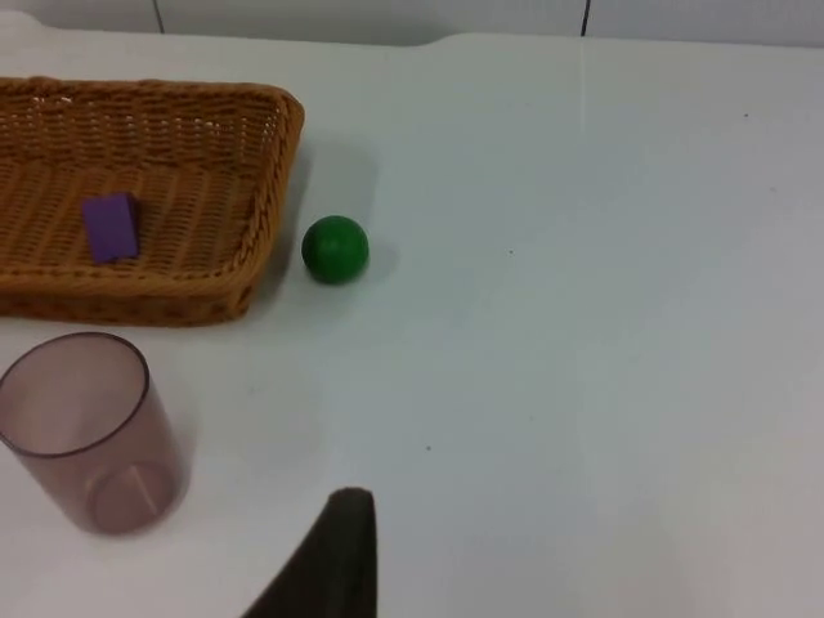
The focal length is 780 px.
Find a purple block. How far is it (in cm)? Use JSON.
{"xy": [111, 225], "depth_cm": 51.5}
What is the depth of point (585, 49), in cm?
72.6
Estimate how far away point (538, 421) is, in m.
0.457
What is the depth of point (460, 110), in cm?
66.5
